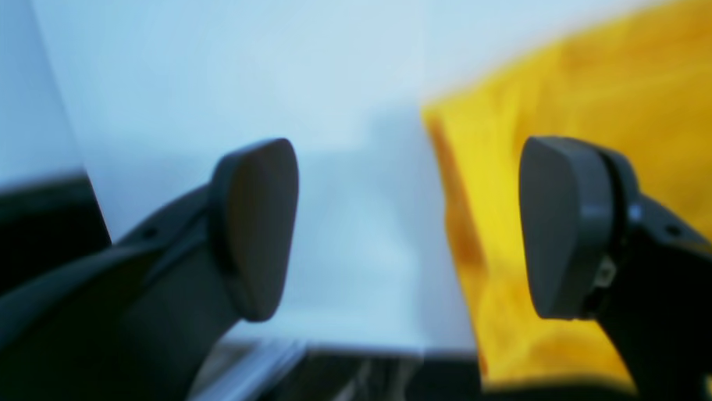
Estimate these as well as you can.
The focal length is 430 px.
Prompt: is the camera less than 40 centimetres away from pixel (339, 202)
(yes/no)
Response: yes

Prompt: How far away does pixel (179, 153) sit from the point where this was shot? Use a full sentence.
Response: Seen from the camera, pixel (179, 153) lies at a depth of 32.1 centimetres.

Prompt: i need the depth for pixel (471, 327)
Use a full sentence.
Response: Judging by eye, pixel (471, 327) is 22.0 centimetres from the camera.

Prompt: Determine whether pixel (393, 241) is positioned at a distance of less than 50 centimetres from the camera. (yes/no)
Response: yes

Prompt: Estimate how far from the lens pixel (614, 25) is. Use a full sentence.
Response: The z-distance from the camera to pixel (614, 25) is 15.5 centimetres.

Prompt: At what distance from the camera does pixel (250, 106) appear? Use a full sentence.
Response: The depth of pixel (250, 106) is 27.0 centimetres.

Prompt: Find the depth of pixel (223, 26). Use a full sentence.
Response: The camera is separated from pixel (223, 26) by 26.7 centimetres.

